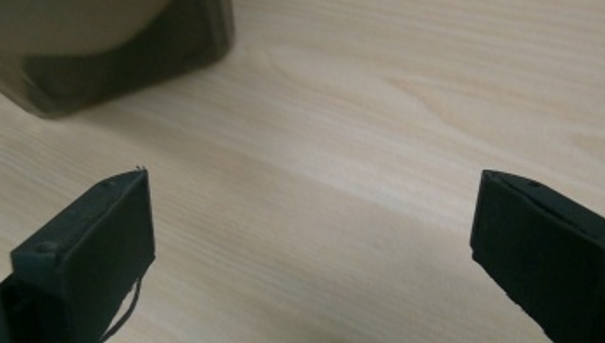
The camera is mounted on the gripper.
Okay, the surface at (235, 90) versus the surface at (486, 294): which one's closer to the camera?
surface at (486, 294)

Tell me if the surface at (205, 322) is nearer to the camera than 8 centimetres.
no

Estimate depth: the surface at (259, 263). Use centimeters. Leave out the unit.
15.8

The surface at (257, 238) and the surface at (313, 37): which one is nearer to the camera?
surface at (257, 238)

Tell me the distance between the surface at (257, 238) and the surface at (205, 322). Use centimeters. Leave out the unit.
3.9

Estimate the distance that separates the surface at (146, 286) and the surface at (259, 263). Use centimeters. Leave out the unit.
4.8

